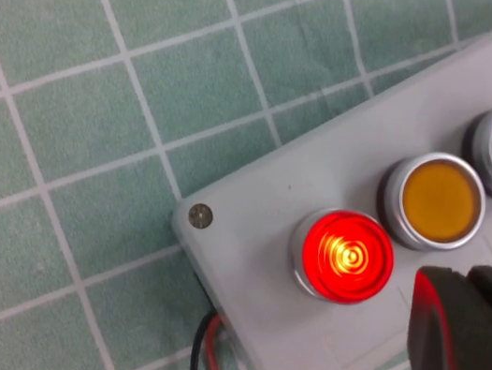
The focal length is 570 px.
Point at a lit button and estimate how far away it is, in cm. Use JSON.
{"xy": [342, 255], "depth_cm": 15.0}
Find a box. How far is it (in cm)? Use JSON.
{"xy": [249, 207], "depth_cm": 16.4}
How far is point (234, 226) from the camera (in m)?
0.162
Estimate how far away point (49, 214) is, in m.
0.216
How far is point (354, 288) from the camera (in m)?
0.150
